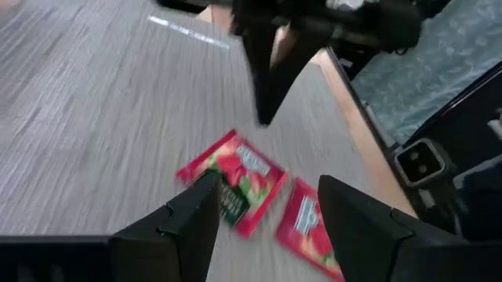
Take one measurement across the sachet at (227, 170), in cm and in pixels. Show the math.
Physical size ≈ 6.6 cm
Opposite edges: (206, 151), (267, 207)
Size in the image = √((267 − 206)² + (207 − 151)²) = 83 px
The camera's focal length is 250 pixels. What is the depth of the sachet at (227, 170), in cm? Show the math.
Distance from the camera = focal length × physical size / size in the image = 250 × 6.6 / 83 = 19.9 cm
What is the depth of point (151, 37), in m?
0.273
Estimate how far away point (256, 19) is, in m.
0.161
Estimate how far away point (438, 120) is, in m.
1.904
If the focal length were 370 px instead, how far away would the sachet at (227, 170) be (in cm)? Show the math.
Distance from the camera = focal length × physical size / size in the image = 370 × 6.6 / 83 = 29.4 cm
